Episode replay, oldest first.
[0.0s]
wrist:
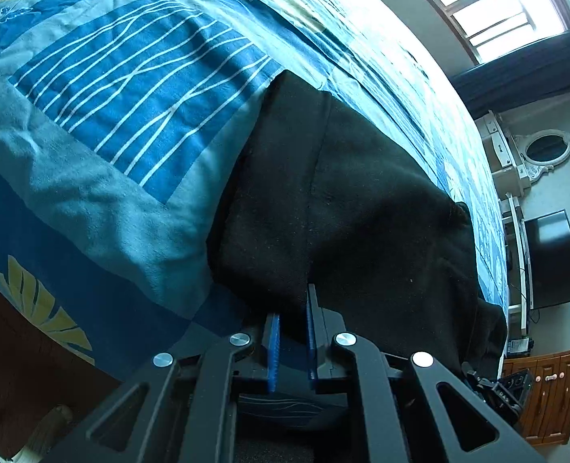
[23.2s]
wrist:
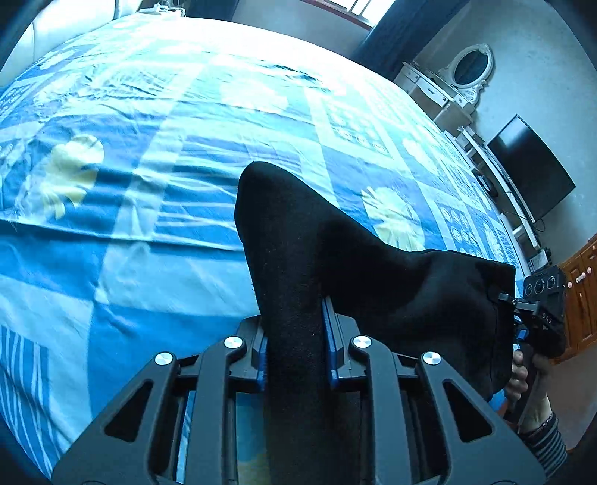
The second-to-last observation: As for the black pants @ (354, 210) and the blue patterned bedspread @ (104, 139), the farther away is the black pants.
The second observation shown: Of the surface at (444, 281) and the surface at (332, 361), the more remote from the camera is the surface at (444, 281).
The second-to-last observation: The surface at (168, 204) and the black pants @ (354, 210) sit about 10.3 centimetres from each other.
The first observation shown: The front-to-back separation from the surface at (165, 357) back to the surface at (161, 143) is 4.7 centimetres.
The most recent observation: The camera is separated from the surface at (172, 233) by 16.5 centimetres.
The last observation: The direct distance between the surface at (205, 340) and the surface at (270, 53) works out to 74.8 centimetres.
